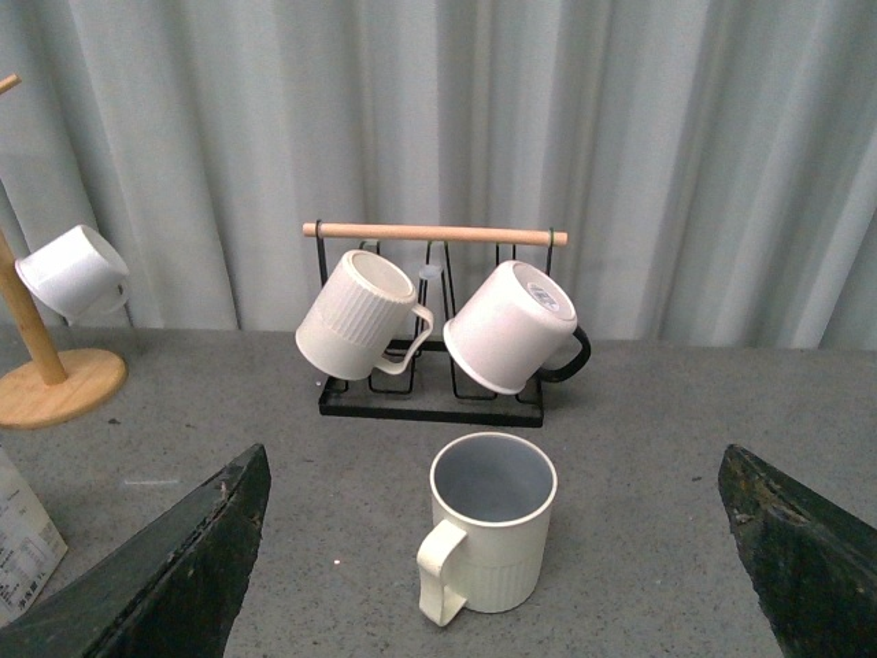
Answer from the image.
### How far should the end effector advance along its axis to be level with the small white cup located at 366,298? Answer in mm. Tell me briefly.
About 339mm, forward only.

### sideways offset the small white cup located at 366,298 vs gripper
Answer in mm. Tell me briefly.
That's 70mm left.

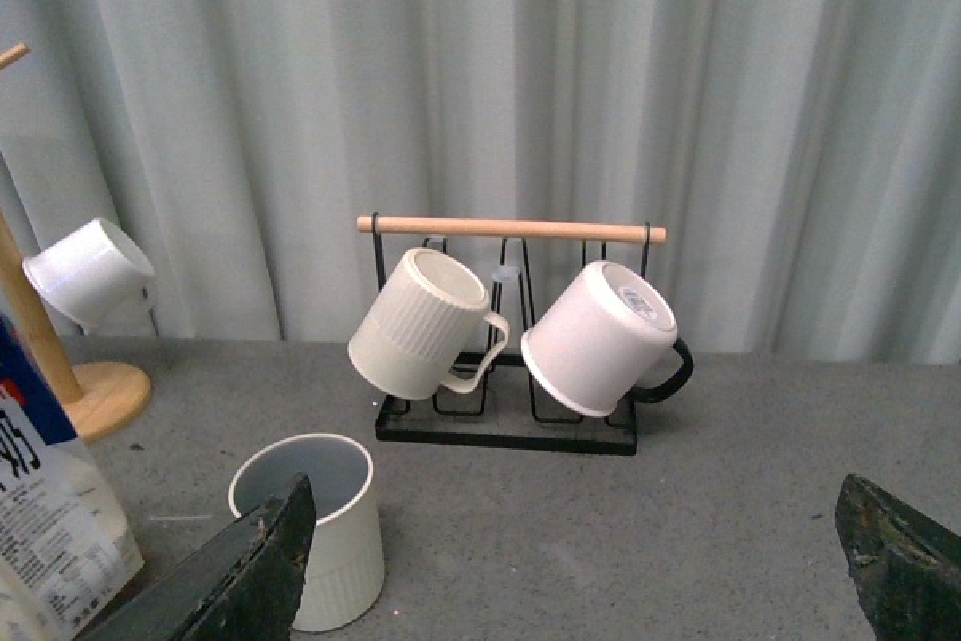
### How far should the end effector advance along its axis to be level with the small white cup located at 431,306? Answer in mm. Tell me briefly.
About 339mm, forward only.

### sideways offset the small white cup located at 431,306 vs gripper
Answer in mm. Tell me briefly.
That's 67mm left.

